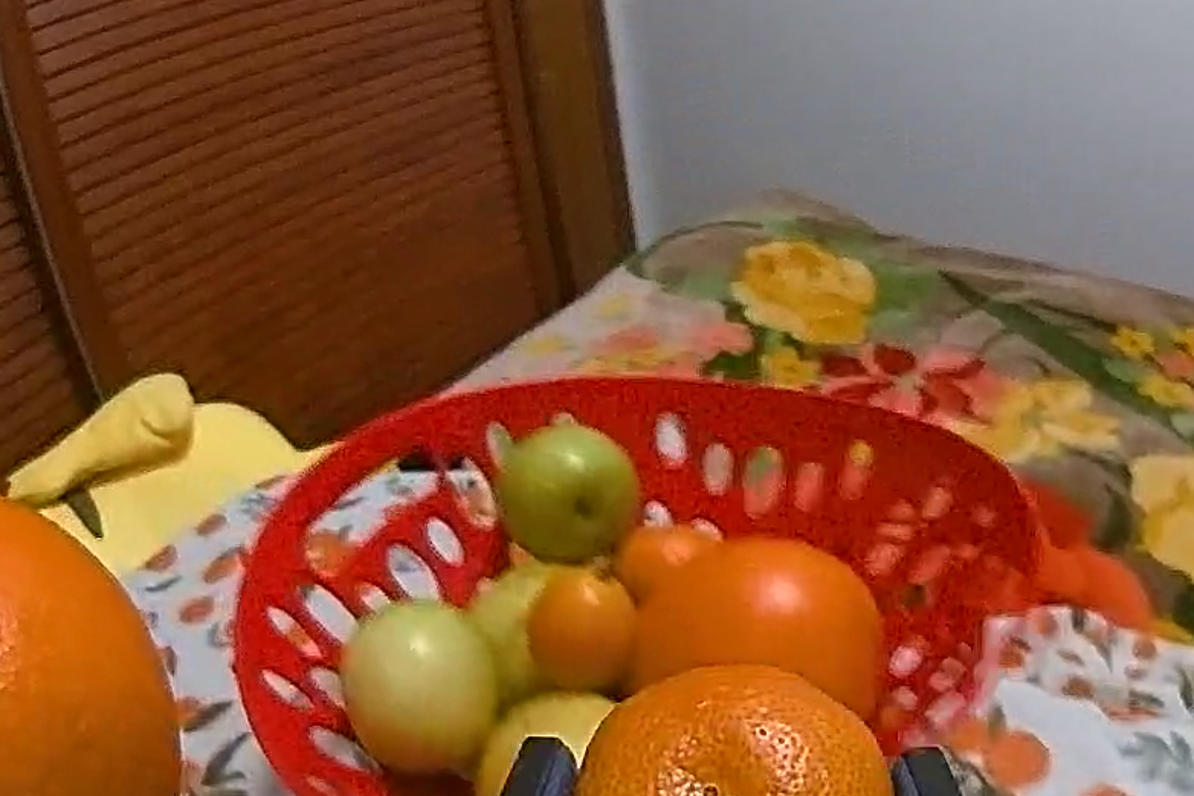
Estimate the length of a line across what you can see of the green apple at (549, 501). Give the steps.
True span ≈ 5.1 cm
Endpoints: (503, 520), (635, 467)
Span in pixels = √((635 − 503)² + (520 − 467)²) = 142 px
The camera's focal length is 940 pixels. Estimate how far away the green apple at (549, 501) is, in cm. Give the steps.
Depth = focal length × true span / span in pixels = 940 × 5.1 / 142 = 33.8 cm
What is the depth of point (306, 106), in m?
0.933
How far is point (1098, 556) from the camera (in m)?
0.816
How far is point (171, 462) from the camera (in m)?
0.723
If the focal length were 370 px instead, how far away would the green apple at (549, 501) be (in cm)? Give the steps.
Depth = focal length × true span / span in pixels = 370 × 5.1 / 142 = 13.3 cm
